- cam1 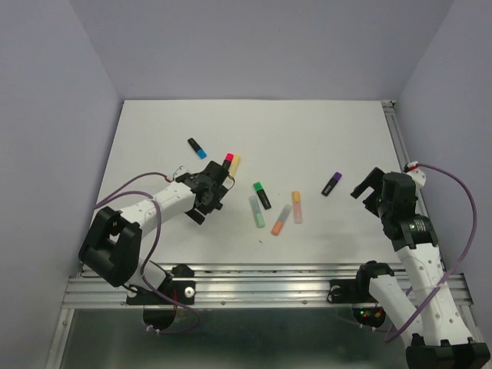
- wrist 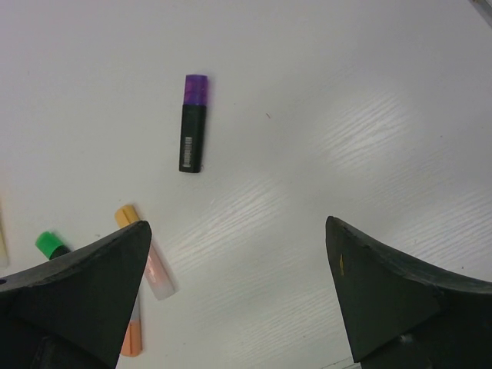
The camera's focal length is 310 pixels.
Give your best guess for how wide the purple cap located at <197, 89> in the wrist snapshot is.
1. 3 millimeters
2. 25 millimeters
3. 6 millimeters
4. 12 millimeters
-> 2. 25 millimeters
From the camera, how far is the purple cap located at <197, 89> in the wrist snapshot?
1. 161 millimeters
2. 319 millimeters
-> 2. 319 millimeters
